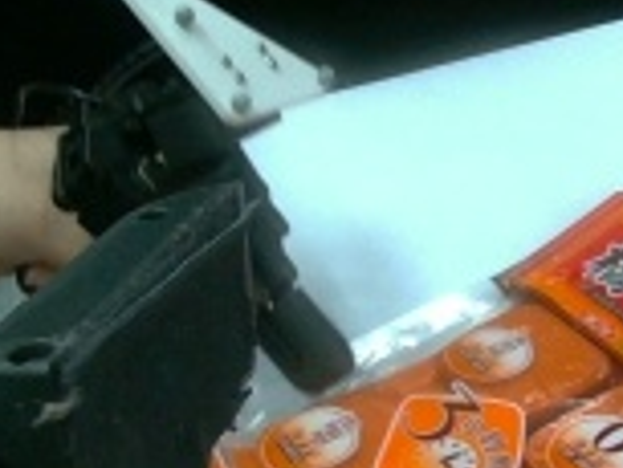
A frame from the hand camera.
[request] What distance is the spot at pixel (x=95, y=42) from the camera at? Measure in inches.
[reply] 51 inches
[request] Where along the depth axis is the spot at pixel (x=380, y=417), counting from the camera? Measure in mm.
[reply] 337 millimeters
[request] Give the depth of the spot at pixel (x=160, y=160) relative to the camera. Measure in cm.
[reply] 34 centimeters
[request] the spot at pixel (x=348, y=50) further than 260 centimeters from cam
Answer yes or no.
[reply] no
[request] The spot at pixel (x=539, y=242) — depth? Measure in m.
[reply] 0.45 meters
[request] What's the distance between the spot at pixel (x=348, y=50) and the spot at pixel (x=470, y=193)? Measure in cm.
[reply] 92 centimeters
